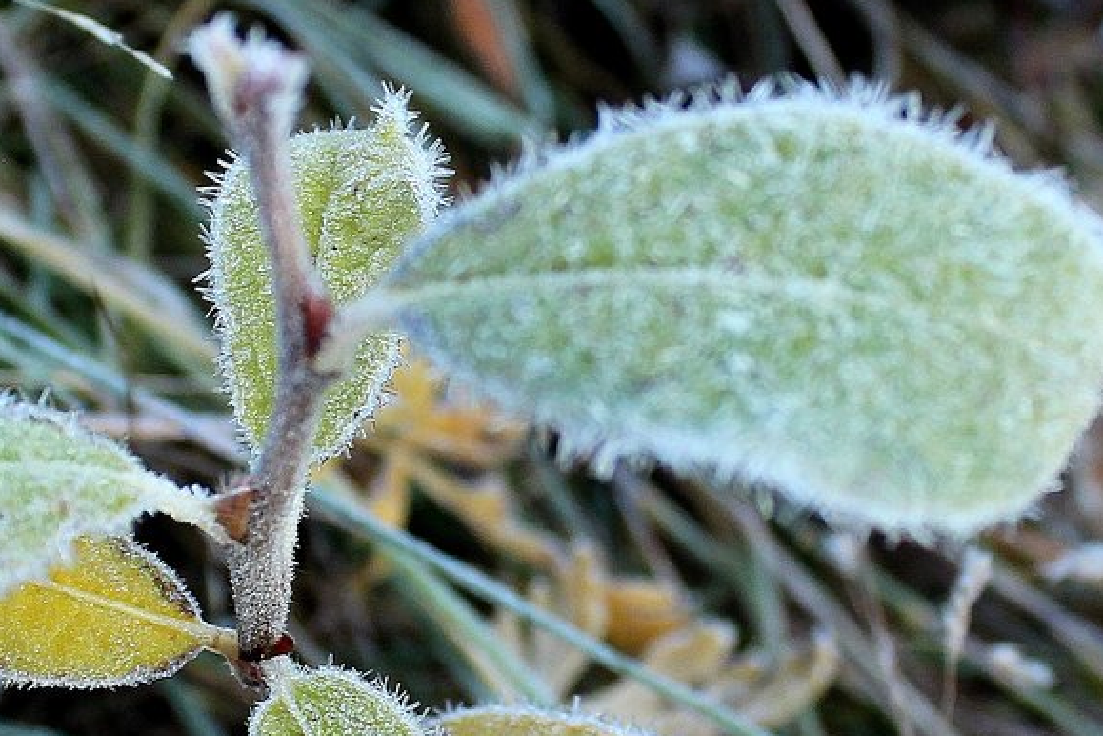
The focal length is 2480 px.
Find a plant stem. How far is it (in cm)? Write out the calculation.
Location: (296, 328)
Endpoints: (260, 35), (260, 681)
Size in the image = 681 - 35 = 646 px
Actual size: about 3.0 cm
Distance from the camera = focal length * actual size / size in the image = 2480 * 3.0 / 646 = 11.5 cm
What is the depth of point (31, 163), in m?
0.204
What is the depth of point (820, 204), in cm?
10.8
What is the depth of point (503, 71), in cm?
21.7
